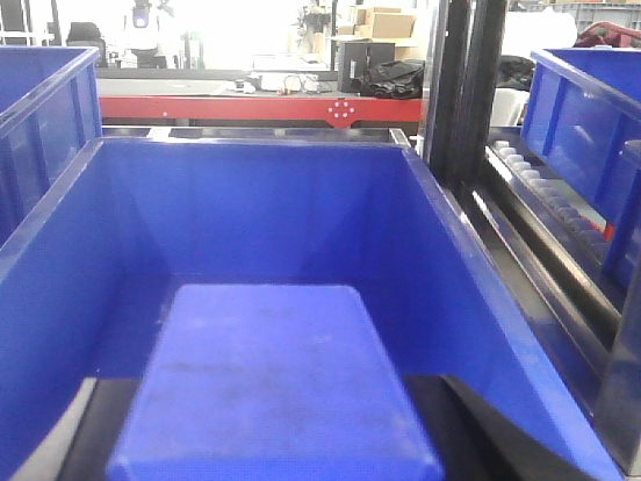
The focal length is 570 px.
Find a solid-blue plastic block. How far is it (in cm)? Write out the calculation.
Location: (273, 436)
Edges: (127, 421), (418, 421)
Apparent size = 418 − 127 = 291 px
Actual size ≈ 3.9 cm
Depth = focal length × actual size / apparent size = 570 × 3.9 / 291 = 7.6 cm
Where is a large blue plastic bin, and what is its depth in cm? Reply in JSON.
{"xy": [146, 217], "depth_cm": 67.3}
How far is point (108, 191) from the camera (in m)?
0.636
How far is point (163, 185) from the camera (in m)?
0.655
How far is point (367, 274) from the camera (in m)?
0.709
